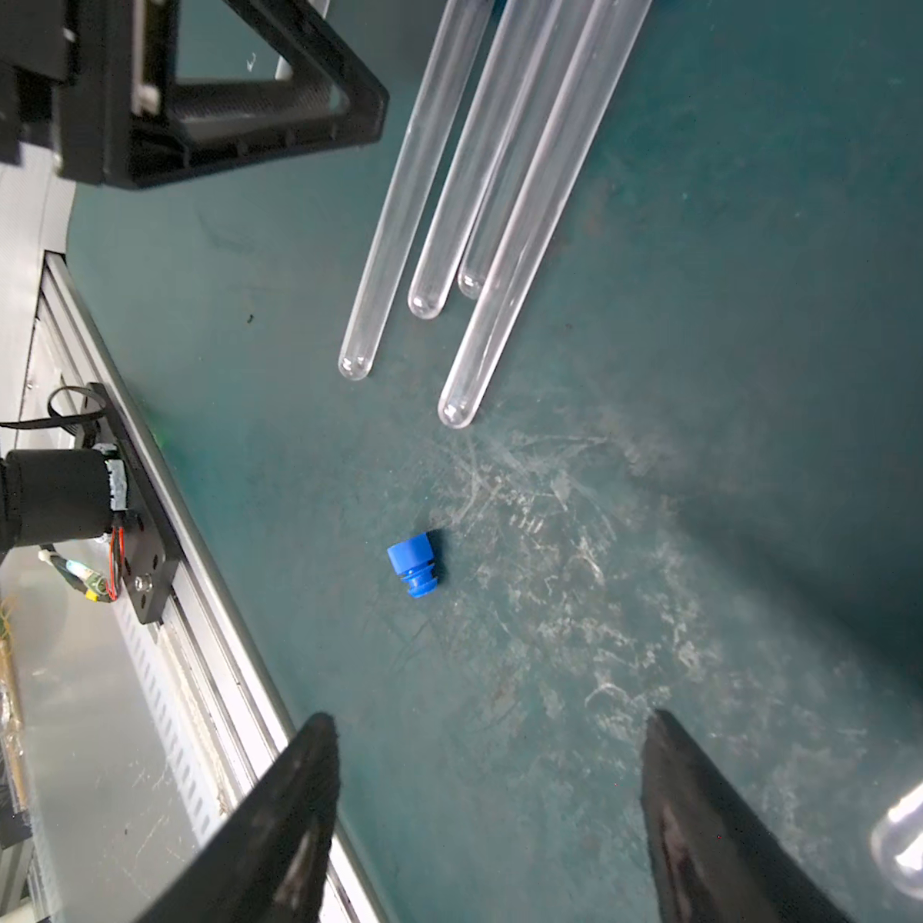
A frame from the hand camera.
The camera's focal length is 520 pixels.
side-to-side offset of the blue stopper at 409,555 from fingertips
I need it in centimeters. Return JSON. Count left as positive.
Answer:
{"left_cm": 2.8}
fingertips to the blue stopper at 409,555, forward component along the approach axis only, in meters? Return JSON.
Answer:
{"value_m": 0.099}
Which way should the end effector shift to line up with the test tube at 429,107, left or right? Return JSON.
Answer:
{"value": "left"}
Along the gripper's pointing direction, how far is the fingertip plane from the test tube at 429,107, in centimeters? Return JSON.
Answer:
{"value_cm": 17.9}
